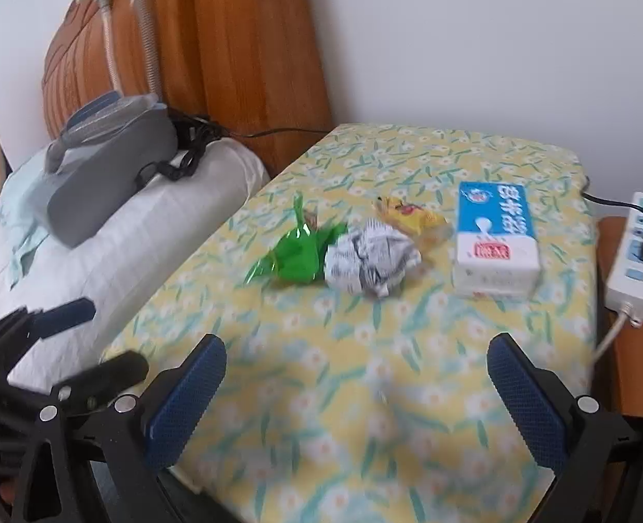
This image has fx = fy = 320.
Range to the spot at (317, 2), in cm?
39.5cm

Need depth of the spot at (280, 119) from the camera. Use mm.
435mm

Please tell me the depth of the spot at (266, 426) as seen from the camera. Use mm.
195mm

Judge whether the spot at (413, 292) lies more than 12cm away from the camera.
yes

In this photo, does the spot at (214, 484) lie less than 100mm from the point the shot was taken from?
no

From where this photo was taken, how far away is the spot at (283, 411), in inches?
7.9in

